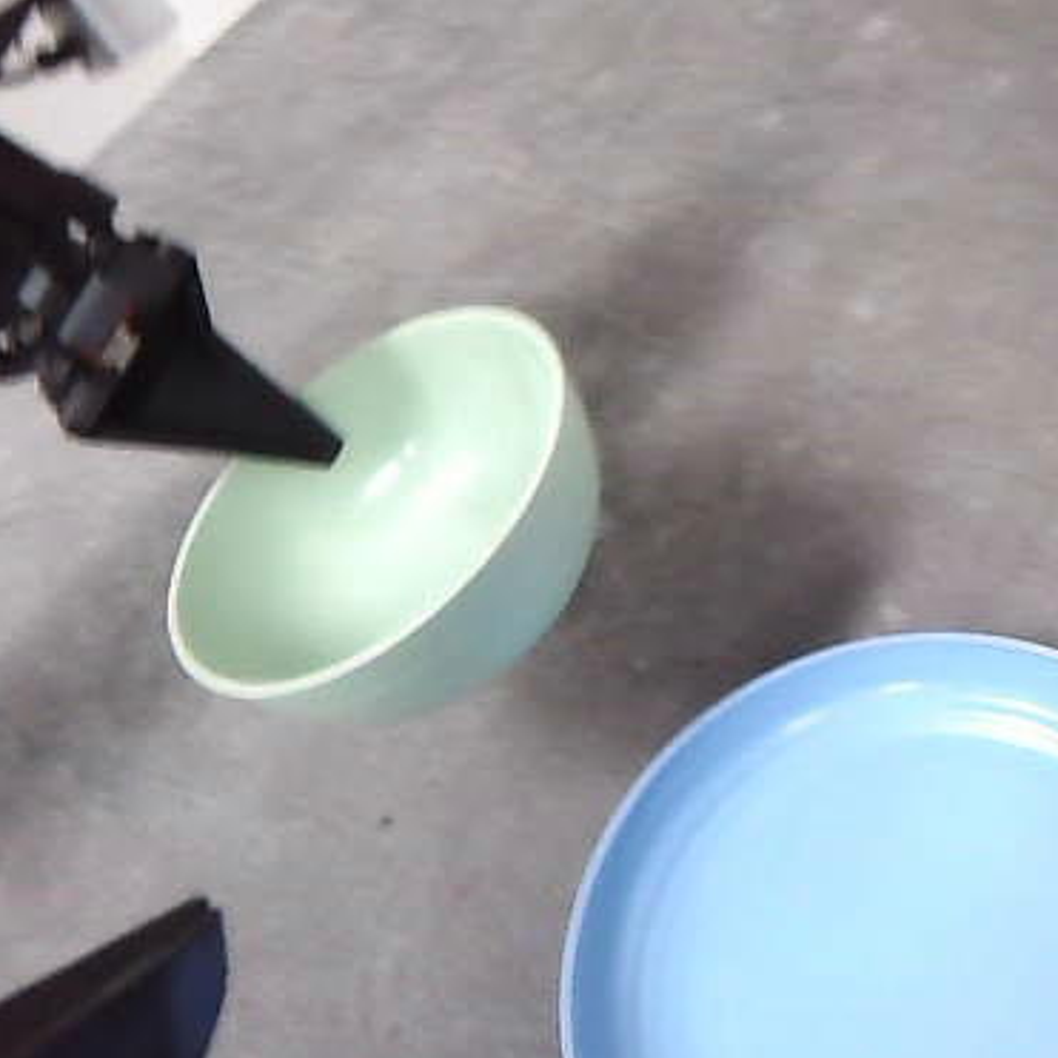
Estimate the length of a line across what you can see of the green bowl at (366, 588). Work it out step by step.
Actual size ≈ 12.3 cm
Opposite edges: (237, 697), (564, 371)
Size in the image = √((564 − 237)² + (697 − 371)²) = 462 px
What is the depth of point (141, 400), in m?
0.362
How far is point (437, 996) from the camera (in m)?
0.406
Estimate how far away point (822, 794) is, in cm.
39.6
